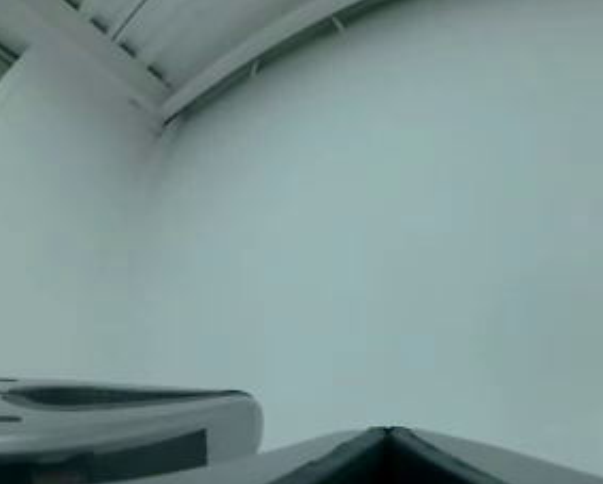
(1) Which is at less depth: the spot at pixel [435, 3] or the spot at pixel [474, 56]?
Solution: spot at pixel [474, 56]
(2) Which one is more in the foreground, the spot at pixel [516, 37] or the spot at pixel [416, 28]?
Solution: spot at pixel [516, 37]
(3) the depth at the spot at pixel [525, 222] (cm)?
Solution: 50.5
